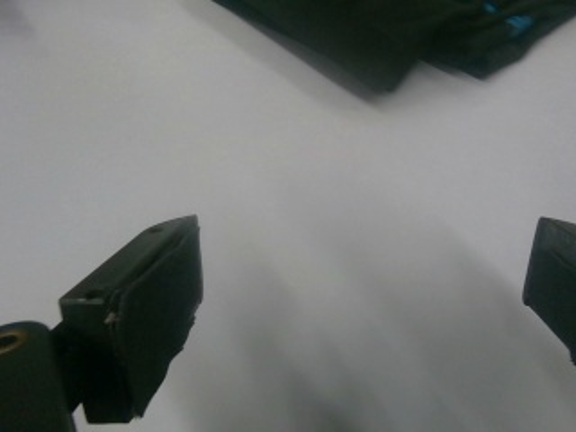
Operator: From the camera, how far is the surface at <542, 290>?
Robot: Somewhere near 8.2cm.
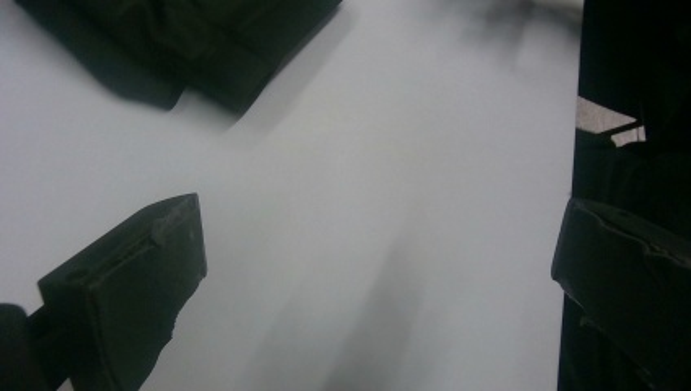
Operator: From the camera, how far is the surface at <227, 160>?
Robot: Somewhere near 17.3cm.
